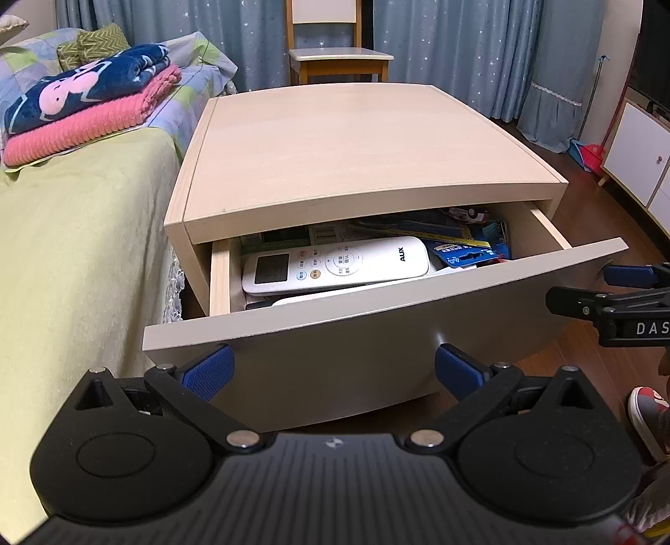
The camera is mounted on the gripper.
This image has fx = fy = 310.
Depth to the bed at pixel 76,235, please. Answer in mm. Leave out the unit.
306
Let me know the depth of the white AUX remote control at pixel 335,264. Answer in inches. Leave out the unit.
10.5
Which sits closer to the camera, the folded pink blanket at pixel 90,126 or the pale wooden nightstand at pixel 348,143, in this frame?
pale wooden nightstand
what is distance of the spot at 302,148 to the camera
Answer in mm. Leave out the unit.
279
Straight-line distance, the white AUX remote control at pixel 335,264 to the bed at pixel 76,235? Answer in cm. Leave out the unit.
35.3
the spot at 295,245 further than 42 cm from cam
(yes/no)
no
